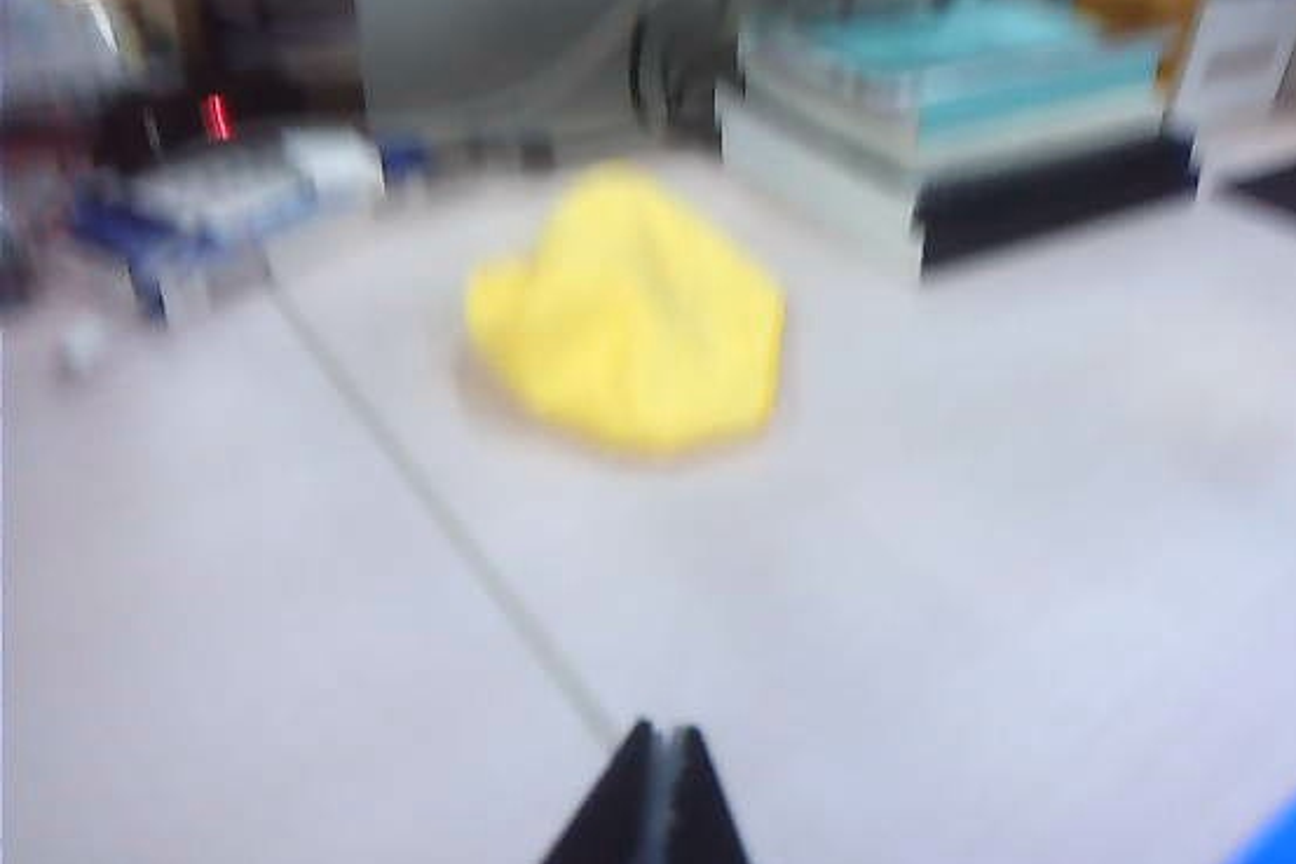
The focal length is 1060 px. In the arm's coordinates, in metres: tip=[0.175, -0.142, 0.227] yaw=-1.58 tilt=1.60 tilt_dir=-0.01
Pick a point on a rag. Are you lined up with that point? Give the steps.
Rag: pixel (626, 336)
Spot straight below the gripper: below the picture
Error right in the picture ≈ -0.051 m
Error up in the picture ≈ 0.363 m
Picture right, in the arm's axes = (cos(yaw), sin(yaw)) = (cos(-1.58), sin(-1.58)) = (-0.009, -1.000)
Picture up, in the arm's axes = (-sin(yaw), cos(yaw)) = (1.000, -0.009)
Move = error right × picture right + error up × picture up = -0.051 × (-0.009, -1.000) + 0.363 × (1.000, -0.009) = (0.363, 0.048) m
New position = tip + move = (0.175, -0.142) + (0.363, 0.048) = (0.538, -0.094) m
Length of the move = √(0.363² + 0.048²) = 0.366 m
Lined up (within 0.02 m)? 0.366 ≥ 0.02, so no
